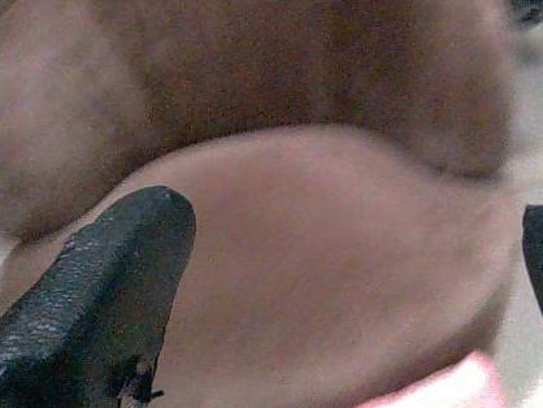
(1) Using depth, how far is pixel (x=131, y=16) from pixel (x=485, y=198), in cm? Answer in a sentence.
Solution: distance from pixel (x=131, y=16) to pixel (x=485, y=198) is roughly 58.7 cm
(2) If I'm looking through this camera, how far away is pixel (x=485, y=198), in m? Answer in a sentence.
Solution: Relative to the camera, pixel (x=485, y=198) sits at a depth of 0.663 m.
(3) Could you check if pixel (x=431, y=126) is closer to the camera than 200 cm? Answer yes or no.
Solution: yes
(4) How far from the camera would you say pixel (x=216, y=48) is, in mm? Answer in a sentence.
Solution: In this image, the depth of pixel (x=216, y=48) is roughly 825 mm.
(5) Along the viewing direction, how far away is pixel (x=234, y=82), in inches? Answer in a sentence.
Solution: Seen from the camera, pixel (x=234, y=82) lies at a depth of 33.3 in.
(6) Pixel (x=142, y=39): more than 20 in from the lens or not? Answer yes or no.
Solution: yes
